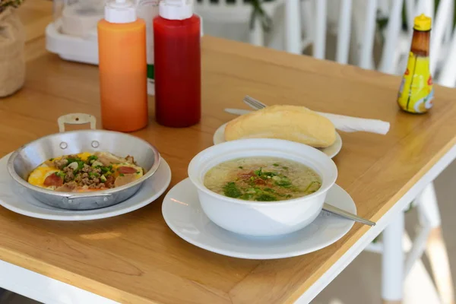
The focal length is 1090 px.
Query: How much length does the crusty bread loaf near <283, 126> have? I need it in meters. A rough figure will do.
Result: Probably 0.14 m.
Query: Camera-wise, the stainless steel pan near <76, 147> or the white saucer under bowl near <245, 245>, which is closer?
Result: That would be the white saucer under bowl.
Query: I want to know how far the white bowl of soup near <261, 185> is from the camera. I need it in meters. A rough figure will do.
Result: That's 1.20 m.
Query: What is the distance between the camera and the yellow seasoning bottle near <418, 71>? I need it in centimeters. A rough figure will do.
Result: Roughly 153 cm.
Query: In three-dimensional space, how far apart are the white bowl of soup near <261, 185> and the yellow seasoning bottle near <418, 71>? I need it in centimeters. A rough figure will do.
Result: About 43 cm.
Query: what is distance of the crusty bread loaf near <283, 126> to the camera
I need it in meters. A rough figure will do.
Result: About 1.38 m from the camera.
